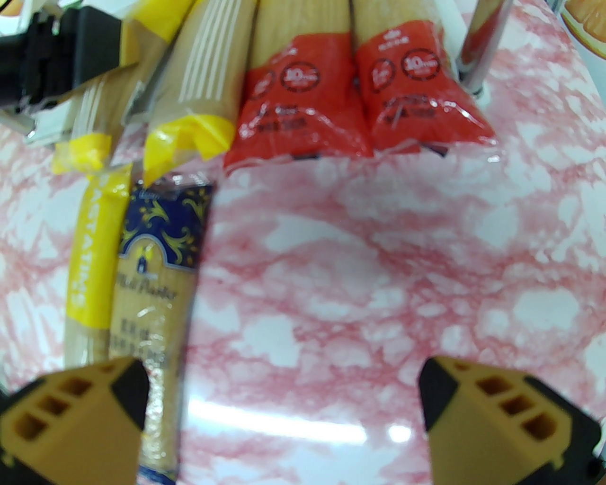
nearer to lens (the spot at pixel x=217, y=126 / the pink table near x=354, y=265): spot at pixel x=217, y=126
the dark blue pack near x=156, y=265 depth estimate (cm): 23.4
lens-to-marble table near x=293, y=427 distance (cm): 21.1
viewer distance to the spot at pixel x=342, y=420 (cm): 20.5
